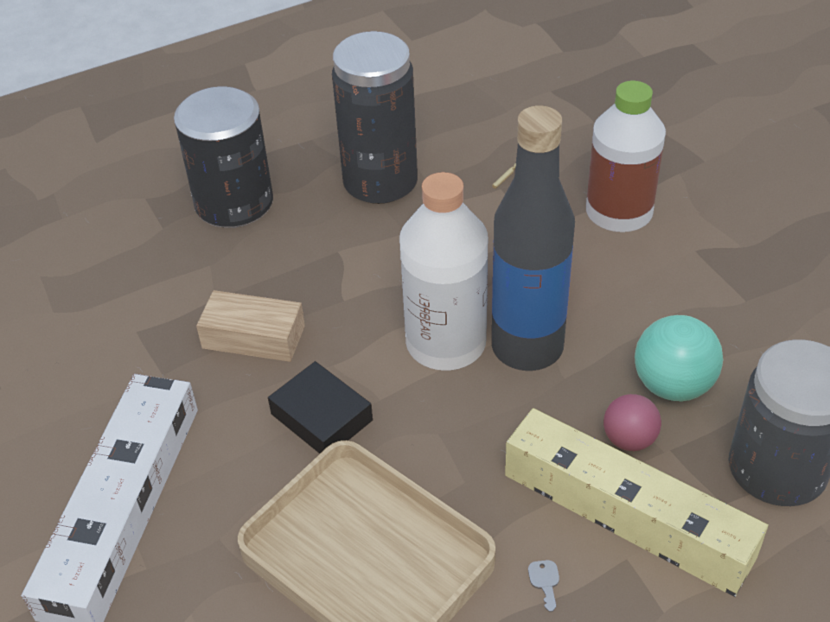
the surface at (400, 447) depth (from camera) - 35 inches
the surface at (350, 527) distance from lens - 33 inches
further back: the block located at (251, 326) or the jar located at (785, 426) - the block
